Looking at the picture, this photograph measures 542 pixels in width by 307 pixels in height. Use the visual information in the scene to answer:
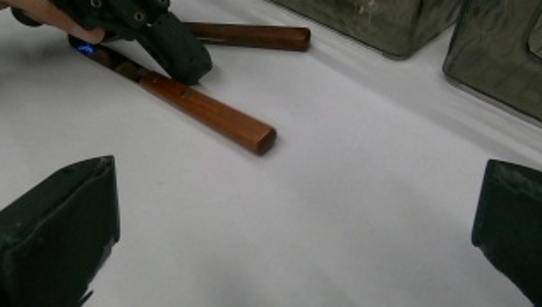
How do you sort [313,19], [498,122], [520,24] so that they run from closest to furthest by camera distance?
[520,24]
[498,122]
[313,19]

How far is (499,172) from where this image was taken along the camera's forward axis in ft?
0.26

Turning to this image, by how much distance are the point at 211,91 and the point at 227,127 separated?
0.04 meters

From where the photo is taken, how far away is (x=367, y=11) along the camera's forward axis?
0.726 ft

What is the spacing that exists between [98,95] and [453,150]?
0.679ft

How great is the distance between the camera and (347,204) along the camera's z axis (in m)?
0.17

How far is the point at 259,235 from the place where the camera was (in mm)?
159

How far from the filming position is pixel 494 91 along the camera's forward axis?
0.19m

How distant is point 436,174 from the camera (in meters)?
0.17

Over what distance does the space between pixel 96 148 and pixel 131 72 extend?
0.06 metres

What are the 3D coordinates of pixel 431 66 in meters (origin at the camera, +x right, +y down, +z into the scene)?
(0.094, -0.051, 0.220)

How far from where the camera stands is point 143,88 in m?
0.23

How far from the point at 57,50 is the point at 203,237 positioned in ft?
0.69

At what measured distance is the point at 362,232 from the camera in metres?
0.16

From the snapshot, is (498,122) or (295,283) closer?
(295,283)

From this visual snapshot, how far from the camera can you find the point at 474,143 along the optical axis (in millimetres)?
180

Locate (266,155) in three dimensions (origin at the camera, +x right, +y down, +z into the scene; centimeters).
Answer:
(-0.2, 0.1, 18.7)

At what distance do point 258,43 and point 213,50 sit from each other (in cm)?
3.3

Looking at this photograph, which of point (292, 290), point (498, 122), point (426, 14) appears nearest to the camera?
point (292, 290)

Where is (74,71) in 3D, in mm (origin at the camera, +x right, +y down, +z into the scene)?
(-138, -58, 255)

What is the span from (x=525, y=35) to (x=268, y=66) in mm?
134

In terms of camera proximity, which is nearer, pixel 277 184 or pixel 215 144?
pixel 277 184

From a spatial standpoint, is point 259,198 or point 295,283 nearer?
point 295,283
